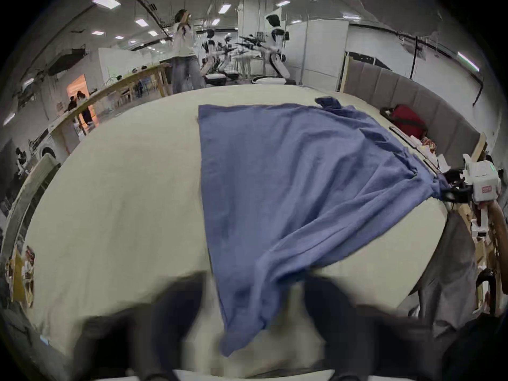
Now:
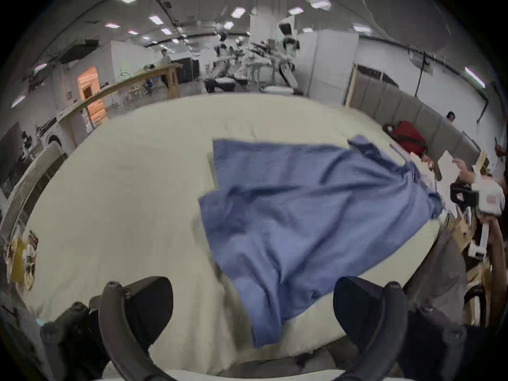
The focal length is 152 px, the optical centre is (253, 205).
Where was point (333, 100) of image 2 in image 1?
[327, 87]
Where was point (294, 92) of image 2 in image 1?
[286, 82]
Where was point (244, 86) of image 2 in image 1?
[235, 80]
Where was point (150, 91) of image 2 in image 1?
[140, 93]
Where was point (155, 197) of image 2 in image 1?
[141, 194]
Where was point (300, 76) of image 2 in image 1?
[291, 66]
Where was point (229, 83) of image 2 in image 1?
[220, 78]
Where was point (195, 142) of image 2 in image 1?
[184, 133]
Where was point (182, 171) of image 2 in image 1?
[170, 163]
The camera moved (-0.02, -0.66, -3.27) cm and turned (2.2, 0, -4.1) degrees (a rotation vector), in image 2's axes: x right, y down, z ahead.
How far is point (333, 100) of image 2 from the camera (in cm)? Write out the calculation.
In image 1: (327, 87)
Lens distortion: too large to triangulate
Depth by eye ~ 218.3 cm
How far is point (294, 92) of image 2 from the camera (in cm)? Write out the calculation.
In image 1: (286, 82)
Lens distortion: too large to triangulate
Depth by eye ~ 196.8 cm
